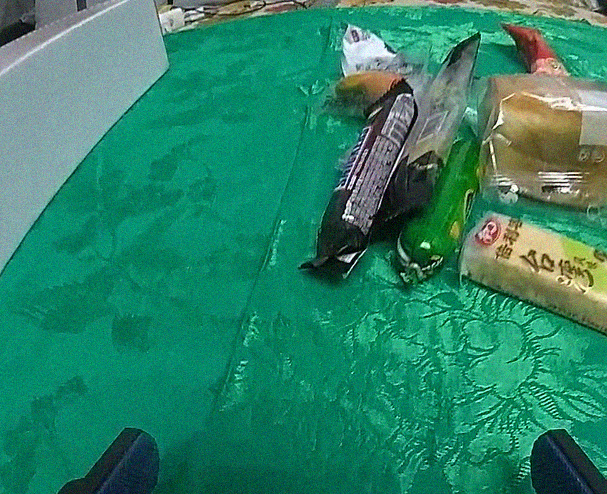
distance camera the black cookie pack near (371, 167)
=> The black cookie pack near (371, 167) sits about 7.5 in away.
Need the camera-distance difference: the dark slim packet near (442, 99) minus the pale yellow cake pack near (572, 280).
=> The dark slim packet near (442, 99) is farther by 3.4 in.
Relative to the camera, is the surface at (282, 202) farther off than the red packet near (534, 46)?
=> Nope.
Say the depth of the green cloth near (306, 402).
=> Its depth is about 5.5 in.
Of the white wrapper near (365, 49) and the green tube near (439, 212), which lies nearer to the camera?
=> Should be the green tube.
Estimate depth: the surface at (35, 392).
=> Estimated at 6.2 in.
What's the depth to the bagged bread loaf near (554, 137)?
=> That's 6.9 in.
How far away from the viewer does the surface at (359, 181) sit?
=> The surface at (359, 181) sits about 7.3 in away.
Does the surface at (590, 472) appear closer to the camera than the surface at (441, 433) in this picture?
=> Yep.
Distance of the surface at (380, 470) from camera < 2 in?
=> Nope.
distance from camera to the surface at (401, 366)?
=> It's roughly 5.7 in from the lens.
